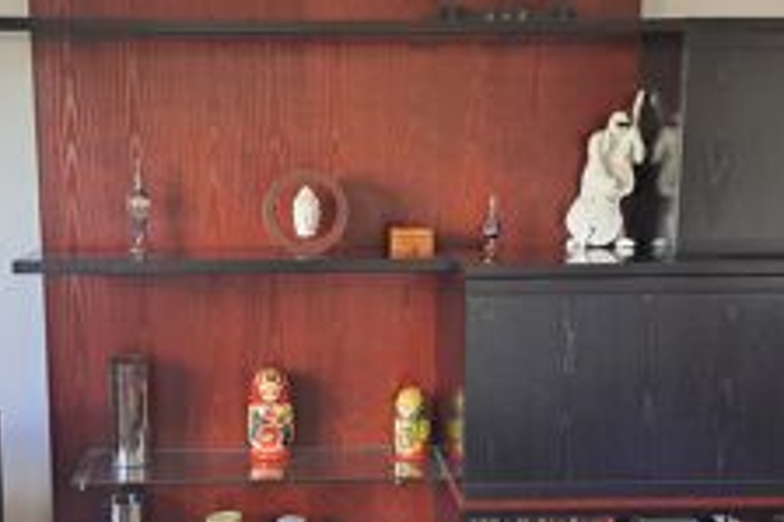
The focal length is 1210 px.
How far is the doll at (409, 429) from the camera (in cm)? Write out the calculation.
Edge pixels: (413, 385), (410, 463)
Physical size ≈ 20.0 cm
Apparent size = √((413 − 410)² + (463 − 385)²) = 78 px
Depth = focal length × physical size / apparent size = 1210 × 20.0 / 78 = 310.3 cm
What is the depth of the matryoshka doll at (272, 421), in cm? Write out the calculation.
Edge pixels: (270, 365), (269, 476)
Physical size ≈ 28.2 cm
Apparent size = √((270 − 269)² + (476 − 365)²) = 111 px
Depth = focal length × physical size / apparent size = 1210 × 28.2 / 111 = 307.4 cm
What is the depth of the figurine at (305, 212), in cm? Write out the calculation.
Edge pixels: (305, 184), (305, 240)
Physical size ≈ 13.6 cm
Apparent size = 240 − 184 = 56 px
Depth = focal length × physical size / apparent size = 1210 × 13.6 / 56 = 293.9 cm
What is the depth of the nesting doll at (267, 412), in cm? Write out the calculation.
Edge pixels: (270, 365), (270, 468)
Physical size ≈ 26.1 cm
Apparent size = 468 − 365 = 103 px
Depth = focal length × physical size / apparent size = 1210 × 26.1 / 103 = 306.6 cm
